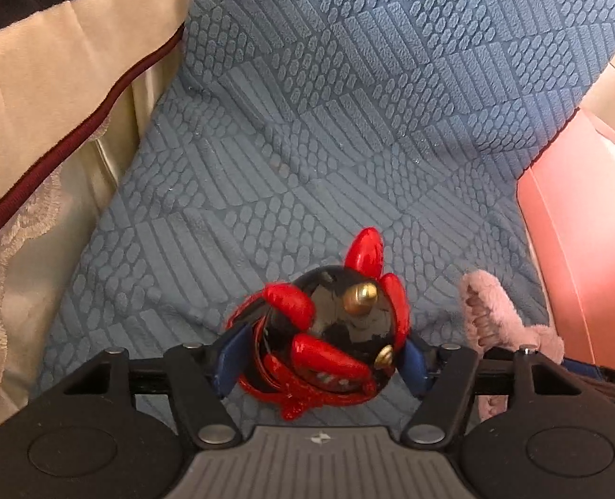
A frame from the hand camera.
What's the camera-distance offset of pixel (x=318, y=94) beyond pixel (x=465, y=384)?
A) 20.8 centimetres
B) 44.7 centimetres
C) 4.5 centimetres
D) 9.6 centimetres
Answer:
A)
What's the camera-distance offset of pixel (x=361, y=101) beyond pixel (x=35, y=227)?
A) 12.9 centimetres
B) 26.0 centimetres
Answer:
A)
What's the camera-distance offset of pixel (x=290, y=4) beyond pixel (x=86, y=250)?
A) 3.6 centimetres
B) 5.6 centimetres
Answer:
A)
